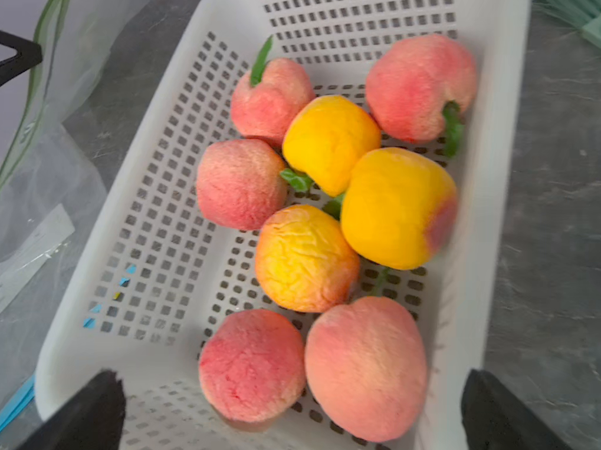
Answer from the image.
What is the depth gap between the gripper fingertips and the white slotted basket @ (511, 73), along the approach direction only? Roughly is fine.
Approx. 13 centimetres.
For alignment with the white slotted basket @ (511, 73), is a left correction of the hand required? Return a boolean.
False
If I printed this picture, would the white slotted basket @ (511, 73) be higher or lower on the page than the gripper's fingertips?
Higher.
